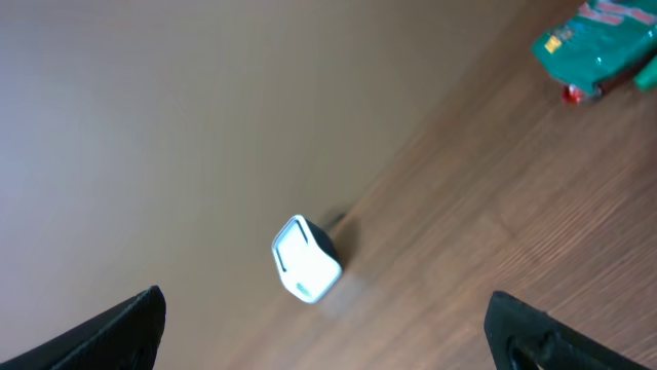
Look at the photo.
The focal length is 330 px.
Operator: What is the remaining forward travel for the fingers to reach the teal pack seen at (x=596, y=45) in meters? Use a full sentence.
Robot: The forward offset of the teal pack seen at (x=596, y=45) from the gripper's fingertips along the gripper's axis is 0.242 meters.
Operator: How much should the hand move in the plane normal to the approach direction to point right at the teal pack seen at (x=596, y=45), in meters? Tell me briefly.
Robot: The gripper should go 0.236 meters right and 0.061 meters up.
